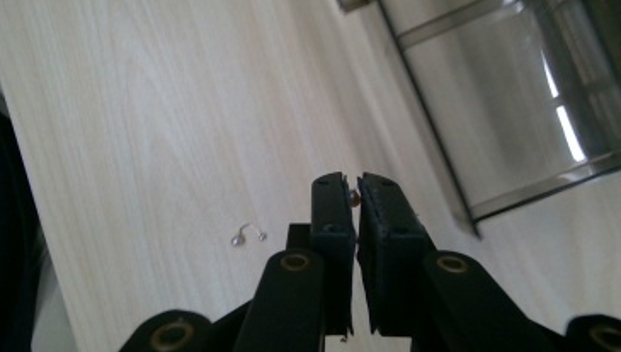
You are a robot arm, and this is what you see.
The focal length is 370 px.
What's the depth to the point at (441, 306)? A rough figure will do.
The point at (441, 306) sits about 6 centimetres away.
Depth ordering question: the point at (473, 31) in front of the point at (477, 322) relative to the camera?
no
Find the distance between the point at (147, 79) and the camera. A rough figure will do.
That's 19 centimetres.
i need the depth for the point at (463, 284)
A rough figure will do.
Looks like 6 centimetres.
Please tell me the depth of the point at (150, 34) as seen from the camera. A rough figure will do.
19 centimetres, roughly.
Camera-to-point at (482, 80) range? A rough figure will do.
I'd say 18 centimetres.
